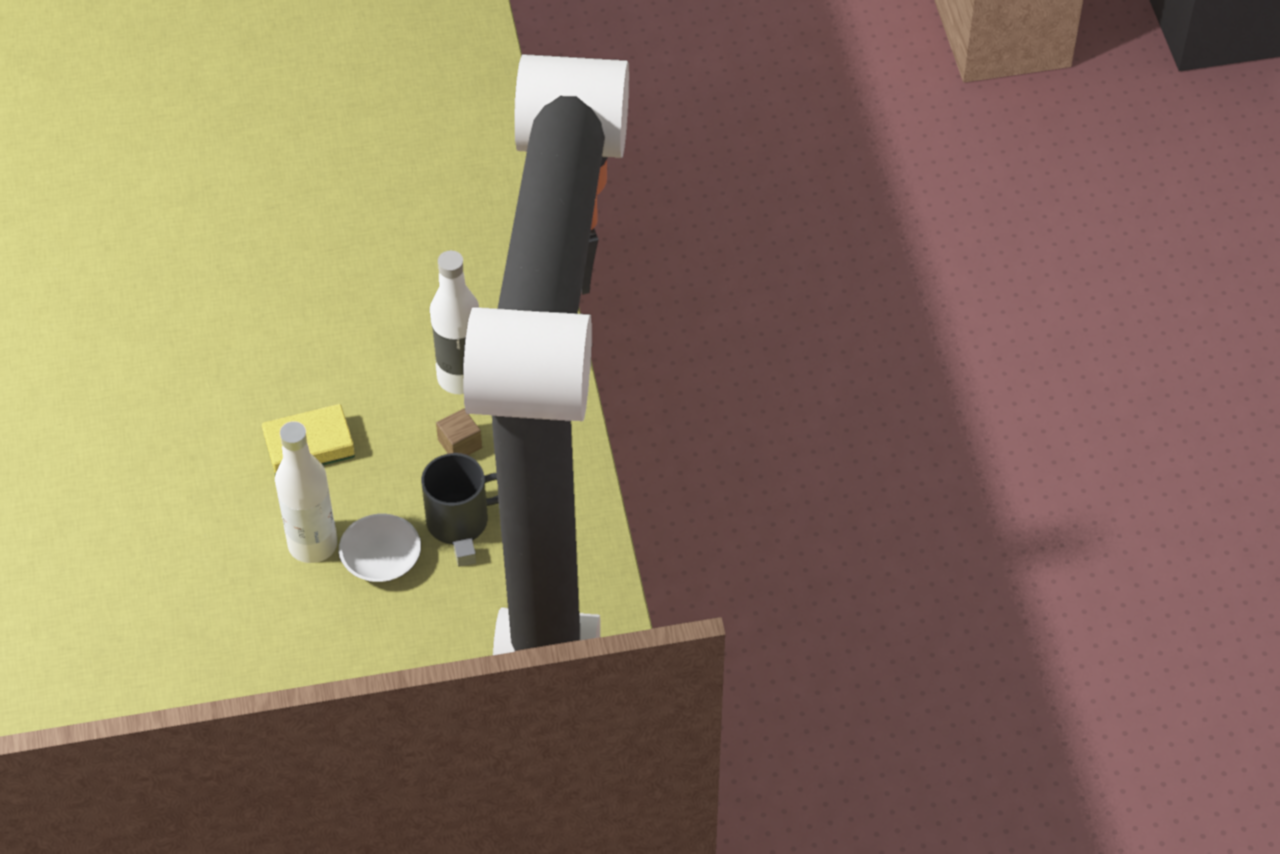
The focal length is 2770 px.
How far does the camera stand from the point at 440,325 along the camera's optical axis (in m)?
3.40

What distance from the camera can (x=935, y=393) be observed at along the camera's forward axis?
170.14 inches

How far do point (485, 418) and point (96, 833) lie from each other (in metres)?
0.88

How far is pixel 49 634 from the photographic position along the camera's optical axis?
3.30 m

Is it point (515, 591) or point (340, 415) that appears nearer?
point (515, 591)

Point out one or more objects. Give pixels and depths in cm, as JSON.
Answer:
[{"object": "mug", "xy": [456, 497], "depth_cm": 340.9}, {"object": "sponge", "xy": [320, 432], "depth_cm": 343.4}]

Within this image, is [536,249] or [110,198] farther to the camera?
[110,198]

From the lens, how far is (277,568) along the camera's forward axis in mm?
3354

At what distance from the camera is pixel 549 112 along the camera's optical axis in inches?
113.34

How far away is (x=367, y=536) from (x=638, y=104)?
1.51m

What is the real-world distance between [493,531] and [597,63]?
0.70 metres

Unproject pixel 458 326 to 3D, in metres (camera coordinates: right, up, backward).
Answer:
(-0.222, 0.123, -3.393)

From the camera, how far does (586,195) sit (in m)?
2.80

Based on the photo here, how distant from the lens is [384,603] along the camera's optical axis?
10.906 ft

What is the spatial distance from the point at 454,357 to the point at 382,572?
291 millimetres

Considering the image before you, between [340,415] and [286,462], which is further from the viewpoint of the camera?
[340,415]

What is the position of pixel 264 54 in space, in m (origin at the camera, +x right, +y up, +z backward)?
(-0.521, 0.517, -3.849)

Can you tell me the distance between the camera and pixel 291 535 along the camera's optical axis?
332.0 cm
